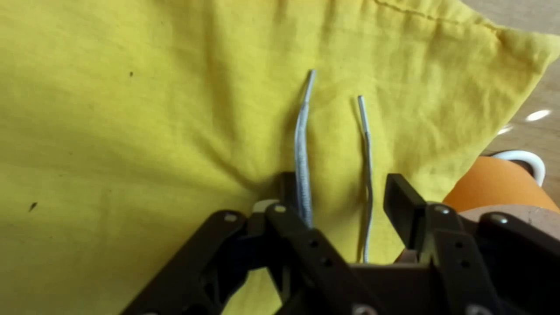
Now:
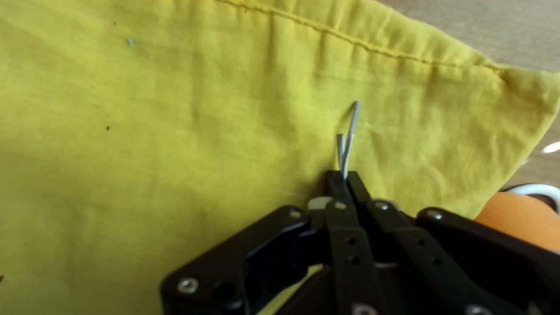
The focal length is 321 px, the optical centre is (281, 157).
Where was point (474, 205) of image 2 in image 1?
[466, 158]
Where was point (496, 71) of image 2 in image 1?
[494, 31]
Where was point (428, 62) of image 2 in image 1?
[434, 18]
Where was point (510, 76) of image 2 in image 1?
[506, 36]
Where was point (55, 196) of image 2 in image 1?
[69, 126]
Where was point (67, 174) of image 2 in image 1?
[82, 106]
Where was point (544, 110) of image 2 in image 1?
[533, 69]
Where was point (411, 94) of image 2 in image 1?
[415, 50]
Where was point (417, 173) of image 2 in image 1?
[415, 128]
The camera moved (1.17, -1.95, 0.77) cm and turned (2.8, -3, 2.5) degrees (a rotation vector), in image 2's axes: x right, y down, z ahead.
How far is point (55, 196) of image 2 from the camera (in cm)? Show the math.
Match in image 1: (69, 126)
Lens distortion: small
Corrected for the turn = (69, 126) rotated by (-2.8, 3, -2.5) degrees = (92, 151)
Disparity in y = 151 - 196 = -45 px
Pixels from centre = 151 - 157 = -6 px
Depth = (focal length * move down - pixels from centre * move ahead) / disparity = (321 * (-1.95) - (-6) * 0.77) / (-45) = (-625.95 - (-4.62)) / (-45) = -621.33 / (-45) = 13.8 cm
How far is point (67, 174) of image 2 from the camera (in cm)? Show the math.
Match in image 1: (82, 106)
Lens distortion: small
Corrected for the turn = (82, 106) rotated by (-2.8, 3, -2.5) degrees = (104, 131)
Disparity in y = 131 - 174 = -43 px
Pixels from centre = 131 - 157 = -26 px
Depth = (focal length * move down - pixels from centre * move ahead) / disparity = (321 * (-1.95) - (-26) * 0.77) / (-43) = (-625.95 - (-20.02)) / (-43) = -605.93 / (-43) = 14.1 cm
